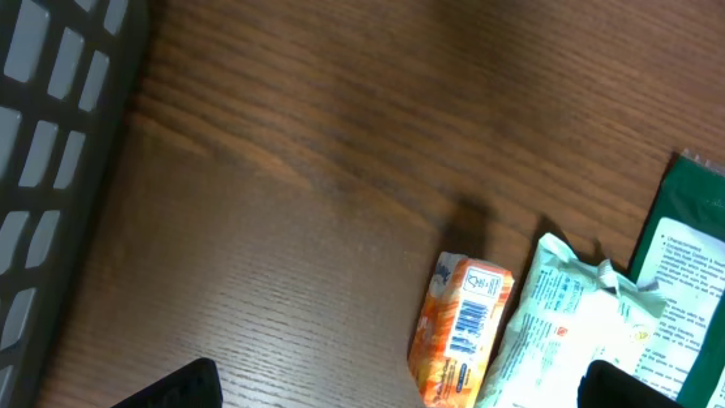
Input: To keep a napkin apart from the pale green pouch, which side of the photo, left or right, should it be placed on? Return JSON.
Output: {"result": "left"}
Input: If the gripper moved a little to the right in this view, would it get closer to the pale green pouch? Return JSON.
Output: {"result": "yes"}
